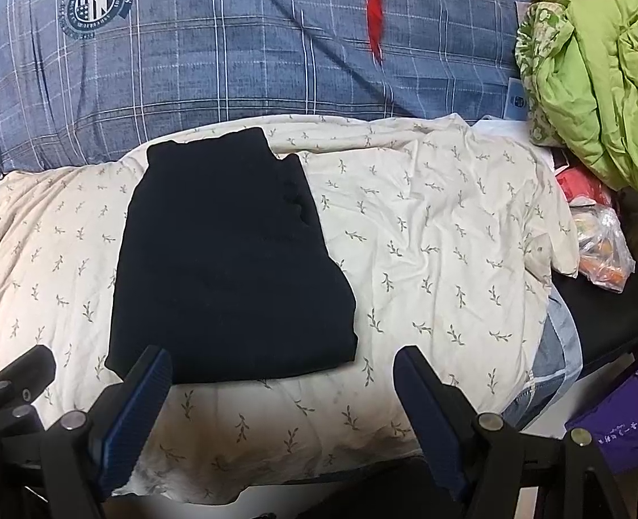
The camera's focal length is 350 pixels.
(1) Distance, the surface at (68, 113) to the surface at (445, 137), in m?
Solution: Approximately 0.676 m.
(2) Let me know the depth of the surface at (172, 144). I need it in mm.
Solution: Roughly 442 mm.
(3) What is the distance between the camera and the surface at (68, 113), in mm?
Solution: Somewhere near 485 mm.
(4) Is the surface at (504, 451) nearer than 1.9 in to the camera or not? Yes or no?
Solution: no
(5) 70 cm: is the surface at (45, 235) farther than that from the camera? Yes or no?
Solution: no
